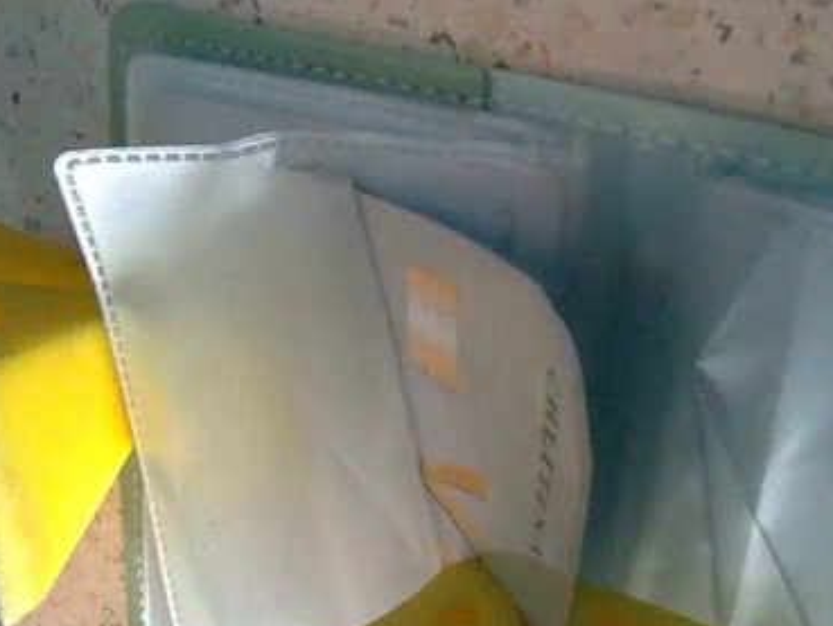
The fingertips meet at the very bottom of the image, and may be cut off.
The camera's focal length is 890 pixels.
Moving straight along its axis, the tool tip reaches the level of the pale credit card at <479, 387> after 0.005 m.
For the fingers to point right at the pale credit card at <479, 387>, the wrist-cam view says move up.
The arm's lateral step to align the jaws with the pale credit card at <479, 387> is 0.006 m to the left.
